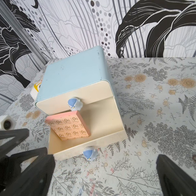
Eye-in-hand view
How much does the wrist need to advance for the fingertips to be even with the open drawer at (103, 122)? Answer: Roughly 16.2 centimetres ahead of the tips.
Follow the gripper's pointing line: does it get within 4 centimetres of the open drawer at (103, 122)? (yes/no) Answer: no
